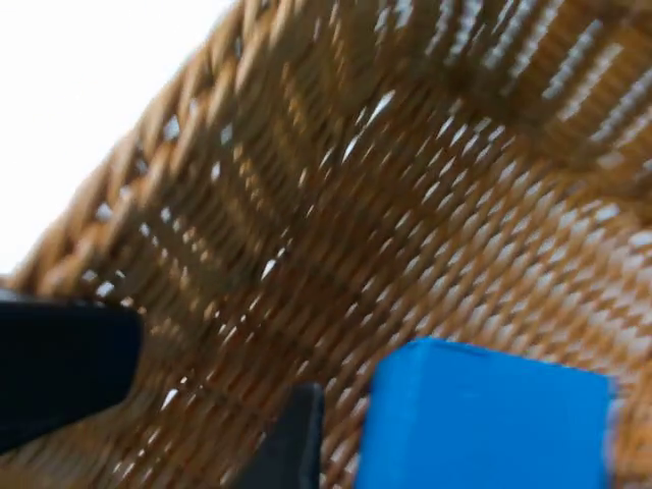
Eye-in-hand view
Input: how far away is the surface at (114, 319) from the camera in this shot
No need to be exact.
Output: 0.13 m
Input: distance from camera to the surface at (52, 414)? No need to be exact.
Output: 0.12 m
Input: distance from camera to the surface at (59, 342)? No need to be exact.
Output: 0.12 m
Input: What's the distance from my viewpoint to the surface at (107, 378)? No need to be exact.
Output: 0.13 m
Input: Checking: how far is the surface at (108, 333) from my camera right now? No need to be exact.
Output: 0.13 m
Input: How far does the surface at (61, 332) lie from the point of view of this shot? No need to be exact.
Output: 0.12 m
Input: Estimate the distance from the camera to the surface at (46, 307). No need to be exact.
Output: 0.11 m
